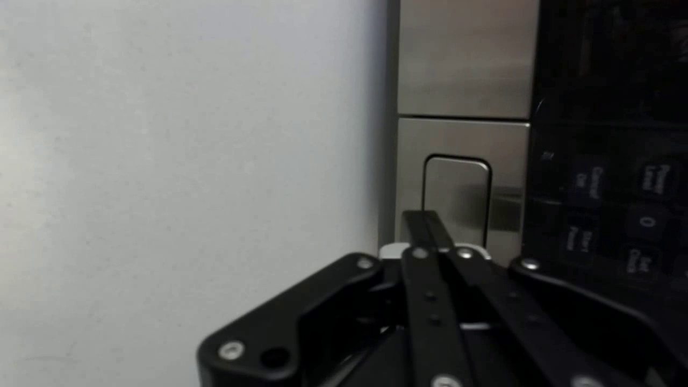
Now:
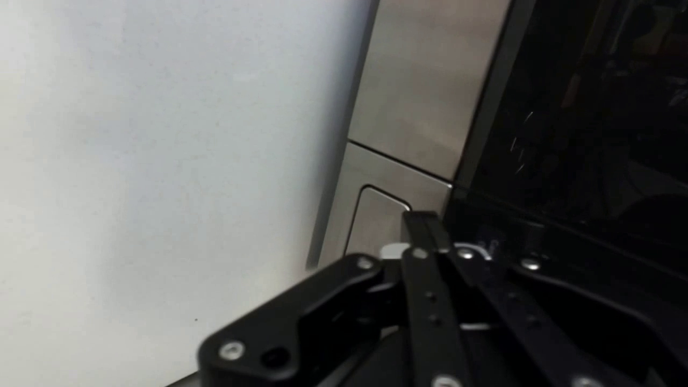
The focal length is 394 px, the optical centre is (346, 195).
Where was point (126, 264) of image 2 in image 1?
[204, 285]
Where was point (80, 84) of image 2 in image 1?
[131, 88]
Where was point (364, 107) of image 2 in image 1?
[409, 75]
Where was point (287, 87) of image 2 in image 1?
[326, 75]
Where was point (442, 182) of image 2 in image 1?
[517, 123]
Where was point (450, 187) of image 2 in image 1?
[528, 126]
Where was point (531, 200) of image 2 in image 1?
[631, 107]
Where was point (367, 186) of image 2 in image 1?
[432, 156]
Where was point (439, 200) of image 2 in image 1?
[519, 145]
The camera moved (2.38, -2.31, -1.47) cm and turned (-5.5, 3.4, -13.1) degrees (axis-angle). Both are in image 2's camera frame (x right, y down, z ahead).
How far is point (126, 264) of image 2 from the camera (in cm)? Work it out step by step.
Same point in image 1: (204, 285)
Lens distortion: small
Corrected for the turn = (204, 285) rotated by (5.5, -3.4, 13.1) degrees = (166, 211)
Parallax in y = 211 - 264 = -53 px
Pixels from centre = 211 - 195 = 16 px
Depth = (focal length · move down - pixels from centre · move ahead) / parallax = (394 · (-2.31) - 16 · (-1.47)) / (-53) = (-910.14 - (-23.52)) / (-53) = -886.62 / (-53) = 16.7 cm
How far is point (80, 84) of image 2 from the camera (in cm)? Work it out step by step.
Same point in image 1: (131, 88)
Lens distortion: small
Corrected for the turn = (131, 88) rotated by (5.5, -3.4, 13.1) degrees = (128, -11)
Parallax in y = -11 - 84 = -95 px
Pixels from centre = -11 - 195 = -206 px
Depth = (focal length · move down - pixels from centre · move ahead) / parallax = (394 · (-2.31) - (-206) · (-1.47)) / (-95) = (-910.14 - 302.82) / (-95) = -1212.96 / (-95) = 12.8 cm
